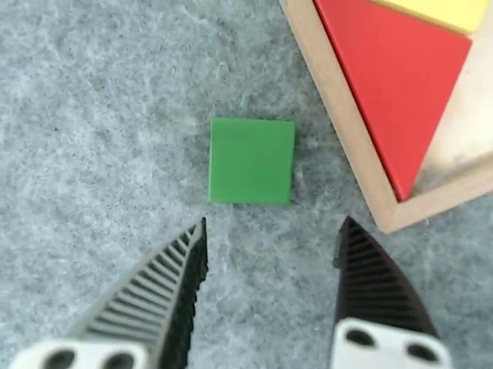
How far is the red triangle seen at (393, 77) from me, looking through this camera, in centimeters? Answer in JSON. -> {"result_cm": 13}
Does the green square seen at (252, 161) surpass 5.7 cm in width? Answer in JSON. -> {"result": false}
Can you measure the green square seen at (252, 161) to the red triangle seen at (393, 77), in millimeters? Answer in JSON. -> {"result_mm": 61}
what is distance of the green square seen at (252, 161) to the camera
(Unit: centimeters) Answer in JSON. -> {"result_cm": 13}
